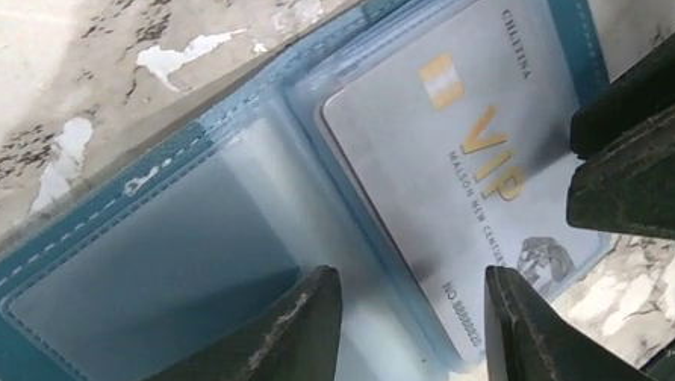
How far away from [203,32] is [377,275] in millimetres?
67

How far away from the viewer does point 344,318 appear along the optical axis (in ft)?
0.523

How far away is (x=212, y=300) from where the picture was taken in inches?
5.71

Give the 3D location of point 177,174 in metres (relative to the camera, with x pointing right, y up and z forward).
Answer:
(-0.031, 0.003, 0.136)

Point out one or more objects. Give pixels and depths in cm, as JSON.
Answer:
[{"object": "open card holder", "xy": [147, 266], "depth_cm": 13.8}]

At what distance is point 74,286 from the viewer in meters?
0.134

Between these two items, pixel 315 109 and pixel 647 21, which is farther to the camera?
pixel 647 21

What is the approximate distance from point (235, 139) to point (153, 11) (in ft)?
0.093

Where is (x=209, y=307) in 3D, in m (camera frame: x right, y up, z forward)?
(-0.026, -0.025, 0.145)

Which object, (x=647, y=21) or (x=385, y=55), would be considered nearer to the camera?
(x=385, y=55)

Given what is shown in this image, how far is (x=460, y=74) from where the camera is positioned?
0.491 feet

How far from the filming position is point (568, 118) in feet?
0.550

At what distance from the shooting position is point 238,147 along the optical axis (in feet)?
0.457

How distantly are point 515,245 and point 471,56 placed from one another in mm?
52

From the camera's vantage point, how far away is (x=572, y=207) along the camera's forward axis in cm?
14.4

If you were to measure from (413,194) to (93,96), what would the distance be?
69 mm

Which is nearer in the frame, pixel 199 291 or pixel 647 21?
pixel 199 291

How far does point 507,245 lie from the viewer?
16.8cm
